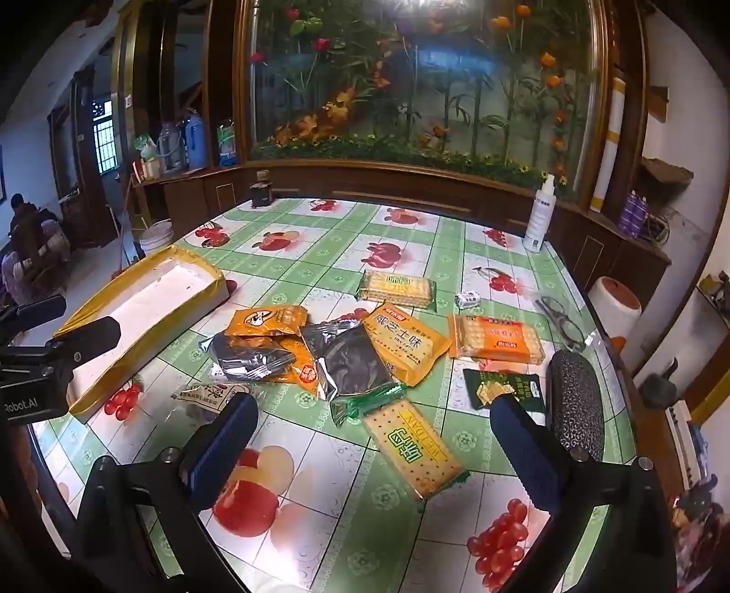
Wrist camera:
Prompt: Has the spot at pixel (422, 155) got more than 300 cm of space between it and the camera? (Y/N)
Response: N

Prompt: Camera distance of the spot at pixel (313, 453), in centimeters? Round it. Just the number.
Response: 21

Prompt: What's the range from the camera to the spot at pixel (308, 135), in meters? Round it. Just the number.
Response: 1.17

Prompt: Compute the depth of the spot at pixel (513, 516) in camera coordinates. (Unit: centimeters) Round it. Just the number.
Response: 17

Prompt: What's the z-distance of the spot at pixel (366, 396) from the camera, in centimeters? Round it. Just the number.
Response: 24

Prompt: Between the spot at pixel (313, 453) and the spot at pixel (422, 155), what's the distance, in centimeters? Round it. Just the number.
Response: 130

